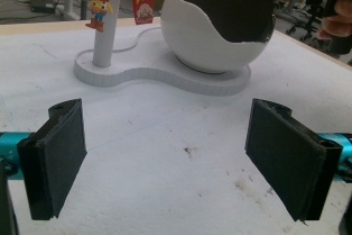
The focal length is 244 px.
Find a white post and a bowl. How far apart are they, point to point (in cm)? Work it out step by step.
White post: at (104, 45), depth ≈ 25.3 cm
Bowl: at (210, 50), depth ≈ 26.6 cm
Difference across the image ≈ 11.3 cm
Depth difference = 26.6 - 25.3 = 1.3 cm
Total distance = sqrt(difference across the image^2 + depth difference^2) = sqrt(11.3^2 + 1.3^2) = 11.4 cm
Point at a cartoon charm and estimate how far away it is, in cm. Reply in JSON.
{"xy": [100, 3], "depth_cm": 19.5}
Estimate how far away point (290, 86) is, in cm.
36.9
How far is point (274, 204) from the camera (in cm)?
19.3
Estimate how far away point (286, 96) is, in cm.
34.0
